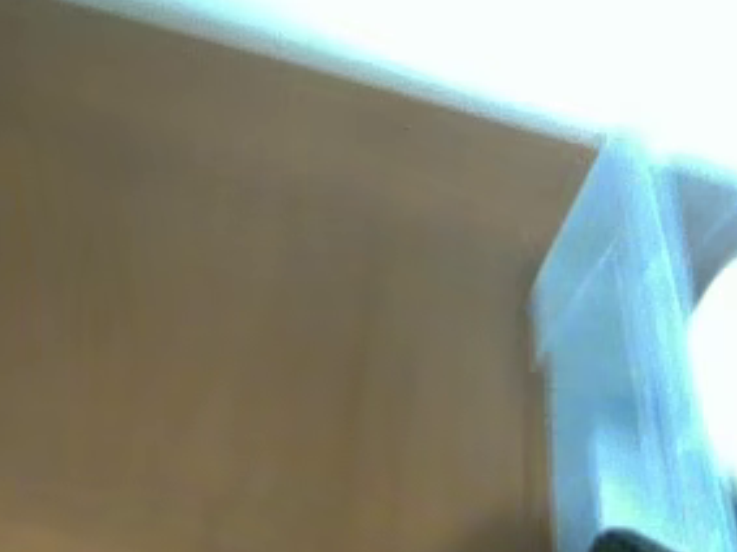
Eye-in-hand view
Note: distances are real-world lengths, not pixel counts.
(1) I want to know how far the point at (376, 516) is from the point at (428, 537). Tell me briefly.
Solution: Close to 1.0 inches.
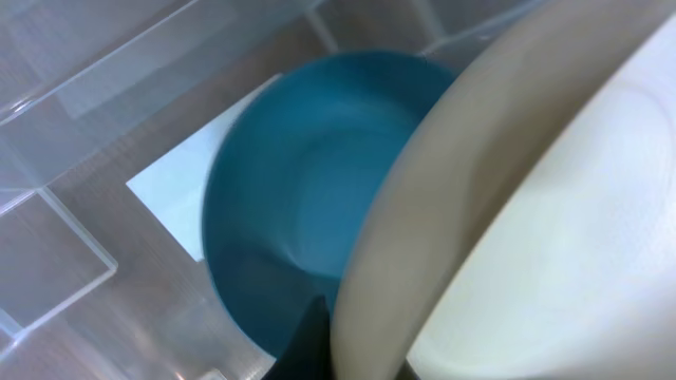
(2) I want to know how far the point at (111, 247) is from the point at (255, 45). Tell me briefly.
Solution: Close to 6.6 inches.
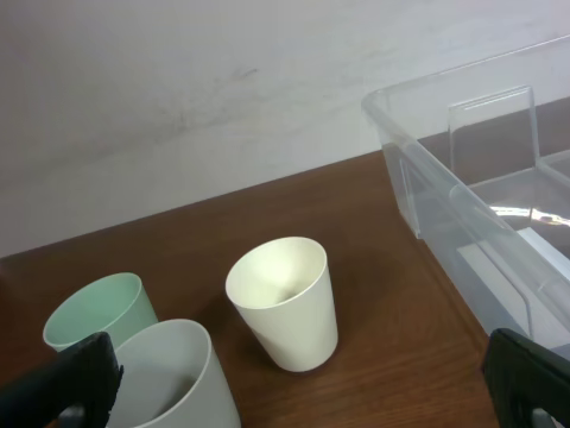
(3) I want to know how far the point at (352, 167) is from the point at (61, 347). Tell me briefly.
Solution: Close to 17.3 inches.
